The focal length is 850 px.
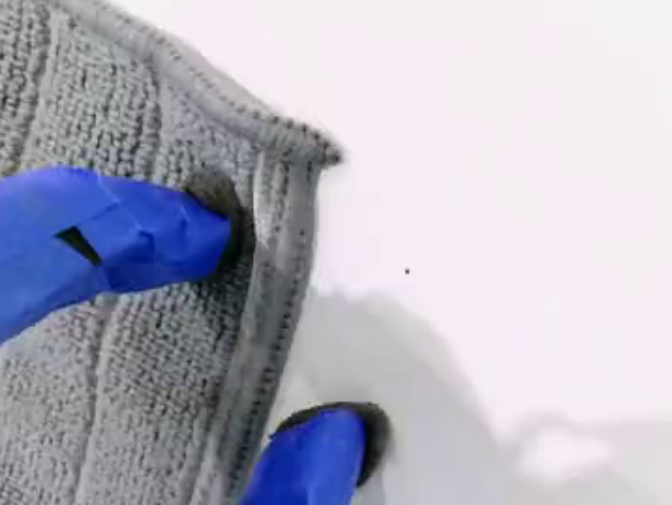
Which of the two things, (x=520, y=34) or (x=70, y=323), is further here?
(x=70, y=323)

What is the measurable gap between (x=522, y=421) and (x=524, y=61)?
5.3 centimetres

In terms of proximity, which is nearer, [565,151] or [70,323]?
[565,151]

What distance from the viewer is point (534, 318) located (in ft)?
0.405

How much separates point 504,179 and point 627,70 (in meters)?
0.022

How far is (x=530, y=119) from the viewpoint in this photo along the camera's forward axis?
0.395 feet

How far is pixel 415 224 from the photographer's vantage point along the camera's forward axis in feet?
0.433

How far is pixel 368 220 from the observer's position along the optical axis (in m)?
0.136

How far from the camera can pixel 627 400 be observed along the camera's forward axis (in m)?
0.118

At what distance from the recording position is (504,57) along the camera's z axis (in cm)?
12.1

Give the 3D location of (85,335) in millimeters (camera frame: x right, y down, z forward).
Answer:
(-49, 17, 173)

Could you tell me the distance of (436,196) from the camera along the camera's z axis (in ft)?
0.424

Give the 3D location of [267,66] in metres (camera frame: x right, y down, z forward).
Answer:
(-0.011, -0.030, 0.142)

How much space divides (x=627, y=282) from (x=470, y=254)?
24 millimetres

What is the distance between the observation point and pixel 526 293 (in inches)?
4.87

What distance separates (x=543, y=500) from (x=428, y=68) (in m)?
0.068

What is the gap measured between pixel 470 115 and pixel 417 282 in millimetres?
27

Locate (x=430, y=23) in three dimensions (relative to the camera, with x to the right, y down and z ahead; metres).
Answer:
(0.014, -0.033, 0.127)

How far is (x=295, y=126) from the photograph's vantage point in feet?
0.454
